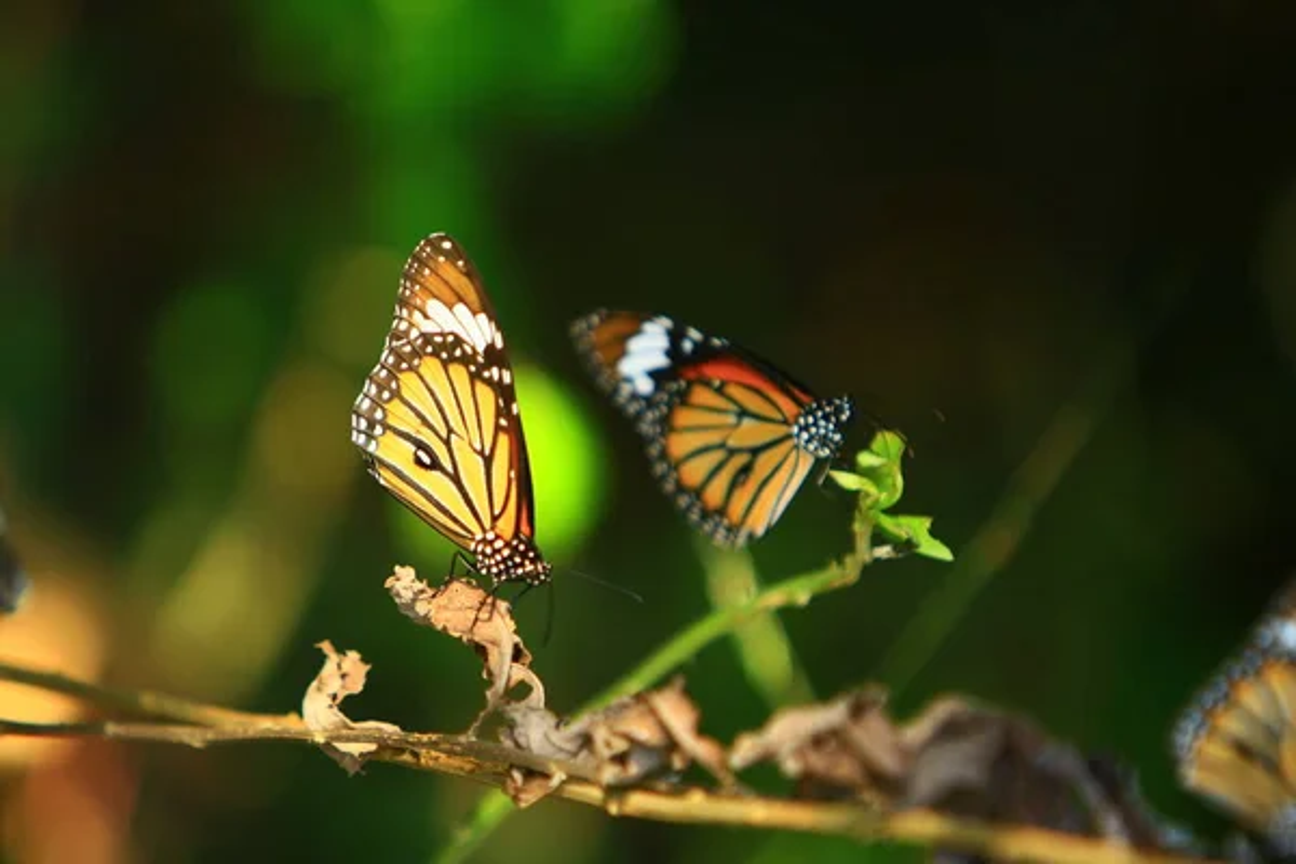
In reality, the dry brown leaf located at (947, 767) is 0.02 meters wide.
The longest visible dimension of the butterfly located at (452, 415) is 0.05 meters.
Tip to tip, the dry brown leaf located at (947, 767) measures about 0.05 meters.
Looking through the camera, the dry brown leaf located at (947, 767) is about 0.25 meters away.
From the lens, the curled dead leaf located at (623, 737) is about 0.24 meters away.
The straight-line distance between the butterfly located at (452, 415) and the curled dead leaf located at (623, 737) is 0.08 meters.
